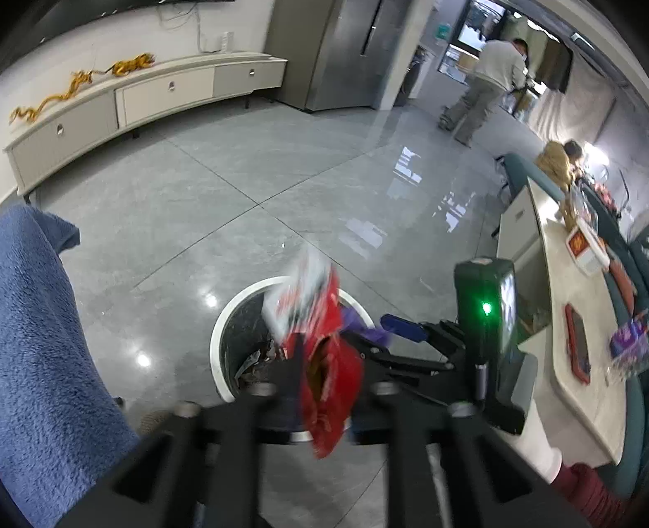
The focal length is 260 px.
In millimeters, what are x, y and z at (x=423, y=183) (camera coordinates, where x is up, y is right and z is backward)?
(453, 553, -1305)

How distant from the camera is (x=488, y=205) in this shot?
4.850 ft

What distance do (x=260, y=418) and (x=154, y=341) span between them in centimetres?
59.8

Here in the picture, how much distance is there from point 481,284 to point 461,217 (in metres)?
1.29

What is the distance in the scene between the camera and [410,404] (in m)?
0.07

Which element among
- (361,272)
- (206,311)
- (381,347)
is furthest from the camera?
(361,272)

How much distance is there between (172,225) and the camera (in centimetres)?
71.4

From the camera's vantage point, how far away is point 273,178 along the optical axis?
975 mm

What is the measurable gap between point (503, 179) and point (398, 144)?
146.3 centimetres

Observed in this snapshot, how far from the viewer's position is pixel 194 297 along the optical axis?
59.4cm

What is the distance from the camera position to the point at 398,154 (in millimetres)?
1486

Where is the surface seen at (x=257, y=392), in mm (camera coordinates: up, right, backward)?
(-41, -22, -73)

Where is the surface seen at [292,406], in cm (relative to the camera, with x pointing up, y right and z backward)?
(-4.4, -1.0, -6.9)

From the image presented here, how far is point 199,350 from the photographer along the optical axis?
51.6 centimetres

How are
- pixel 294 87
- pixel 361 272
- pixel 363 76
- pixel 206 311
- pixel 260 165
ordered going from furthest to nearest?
pixel 363 76, pixel 294 87, pixel 260 165, pixel 361 272, pixel 206 311

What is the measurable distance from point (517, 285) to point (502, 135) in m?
3.13

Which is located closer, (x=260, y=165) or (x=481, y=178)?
(x=260, y=165)

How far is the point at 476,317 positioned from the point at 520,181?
1794mm

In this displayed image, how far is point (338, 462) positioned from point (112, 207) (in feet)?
3.58

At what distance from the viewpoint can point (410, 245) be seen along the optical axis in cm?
93.0

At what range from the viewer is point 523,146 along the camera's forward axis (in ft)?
7.83

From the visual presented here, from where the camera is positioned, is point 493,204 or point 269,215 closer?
point 269,215

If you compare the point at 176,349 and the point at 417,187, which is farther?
the point at 417,187
